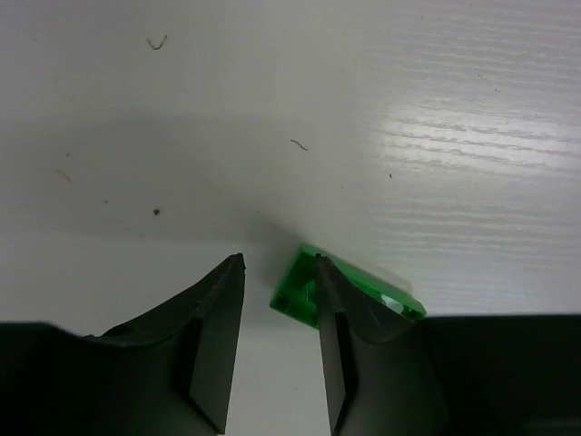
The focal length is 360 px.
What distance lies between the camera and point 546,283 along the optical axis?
165 millimetres

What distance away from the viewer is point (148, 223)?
0.534ft

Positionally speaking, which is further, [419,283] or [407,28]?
[419,283]

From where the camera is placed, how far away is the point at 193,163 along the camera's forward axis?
0.153m

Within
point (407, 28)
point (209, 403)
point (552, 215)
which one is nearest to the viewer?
point (209, 403)

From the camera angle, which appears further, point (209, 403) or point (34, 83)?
point (34, 83)

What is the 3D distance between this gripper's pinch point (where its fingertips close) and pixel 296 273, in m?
0.015

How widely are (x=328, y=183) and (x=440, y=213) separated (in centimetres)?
5.1

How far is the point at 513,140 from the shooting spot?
0.145 metres

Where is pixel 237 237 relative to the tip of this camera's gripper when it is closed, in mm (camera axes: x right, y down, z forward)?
(-19, -10, 14)

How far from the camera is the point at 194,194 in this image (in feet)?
0.516

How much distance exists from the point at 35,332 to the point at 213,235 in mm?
129

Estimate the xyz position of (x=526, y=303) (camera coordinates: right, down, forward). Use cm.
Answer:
(11.1, 4.1, 16.9)

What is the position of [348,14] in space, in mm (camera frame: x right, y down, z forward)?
(20, -77, 133)

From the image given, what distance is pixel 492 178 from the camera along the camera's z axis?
0.494 feet

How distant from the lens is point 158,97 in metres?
0.145

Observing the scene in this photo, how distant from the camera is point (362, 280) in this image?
0.527ft

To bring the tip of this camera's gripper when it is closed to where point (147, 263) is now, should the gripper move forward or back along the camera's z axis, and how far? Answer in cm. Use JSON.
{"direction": "forward", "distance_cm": 2.0}

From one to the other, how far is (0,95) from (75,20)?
1.83 inches

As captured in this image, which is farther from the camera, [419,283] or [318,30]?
[419,283]

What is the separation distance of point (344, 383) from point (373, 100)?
0.363 feet

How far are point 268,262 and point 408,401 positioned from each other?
12.7 centimetres

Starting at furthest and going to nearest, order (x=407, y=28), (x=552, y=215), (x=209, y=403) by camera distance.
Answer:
1. (x=552, y=215)
2. (x=407, y=28)
3. (x=209, y=403)

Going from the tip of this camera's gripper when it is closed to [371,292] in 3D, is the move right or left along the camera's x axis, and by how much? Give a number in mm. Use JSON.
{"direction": "right", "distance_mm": 41}

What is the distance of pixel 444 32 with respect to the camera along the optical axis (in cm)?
13.4

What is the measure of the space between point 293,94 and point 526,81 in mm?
91

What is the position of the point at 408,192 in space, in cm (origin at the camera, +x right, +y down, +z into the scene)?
(4.9, -1.1, 15.4)
